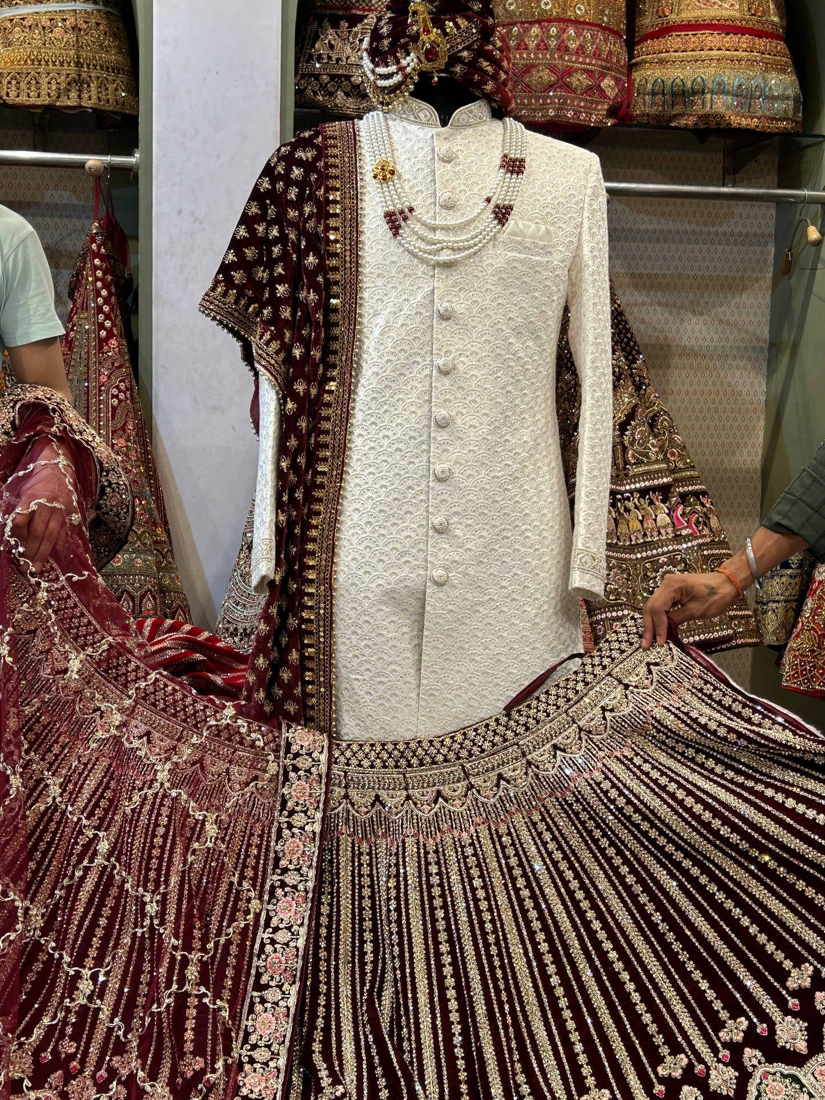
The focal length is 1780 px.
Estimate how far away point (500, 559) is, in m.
2.562
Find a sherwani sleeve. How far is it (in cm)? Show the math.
Pixel: (591, 389)
Edges: (591, 596), (594, 157)
Apparent span = √((594 - 591)² + (596 - 157)²) = 439 px
Real span ≈ 63.8 cm
Depth = focal length × real span / apparent span = 1780 × 63.8 / 439 = 258.7 cm
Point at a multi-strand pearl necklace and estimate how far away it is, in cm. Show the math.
Pixel: (445, 231)
Edges: (373, 178), (511, 208)
Apparent span = √((511 - 373)² + (208 - 178)²) = 141 px
Real span ≈ 20.2 cm
Depth = focal length × real span / apparent span = 1780 × 20.2 / 141 = 255.0 cm
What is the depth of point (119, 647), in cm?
243.6
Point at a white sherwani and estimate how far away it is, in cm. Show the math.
Pixel: (465, 439)
Edges: (429, 734), (486, 105)
Apparent span = √((486 - 429)² + (734 - 105)²) = 632 px
Real span ≈ 90.7 cm
Depth = focal length × real span / apparent span = 1780 × 90.7 / 632 = 255.5 cm
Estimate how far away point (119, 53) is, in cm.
353.0
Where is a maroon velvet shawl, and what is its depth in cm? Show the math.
Pixel: (314, 386)
Edges: (297, 721), (301, 135)
Apparent span = √((301 - 297)² + (721 - 135)²) = 586 px
Real span ≈ 84.5 cm
Depth = focal length × real span / apparent span = 1780 × 84.5 / 586 = 256.7 cm
